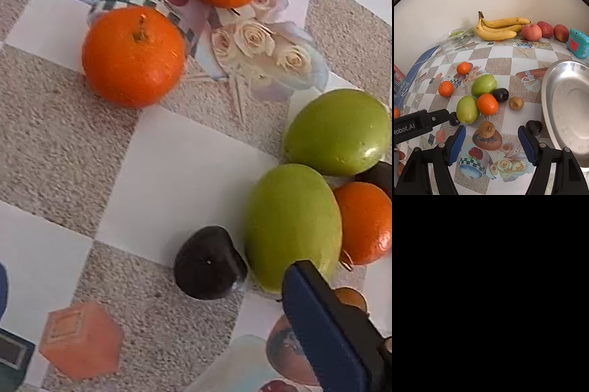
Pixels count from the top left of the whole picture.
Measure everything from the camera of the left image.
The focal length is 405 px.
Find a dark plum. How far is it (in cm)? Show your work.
Pixel: (210, 269)
Opposite edges: (176, 285), (236, 249)
Span in pixels = sqrt((236 - 176)**2 + (285 - 249)**2) = 70 px
Real span ~ 2.6 cm
Distance = focal length * real span / span in pixels = 405 * 2.6 / 70 = 15.0 cm
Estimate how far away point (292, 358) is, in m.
0.154
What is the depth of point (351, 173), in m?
0.161
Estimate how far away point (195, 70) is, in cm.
18.1
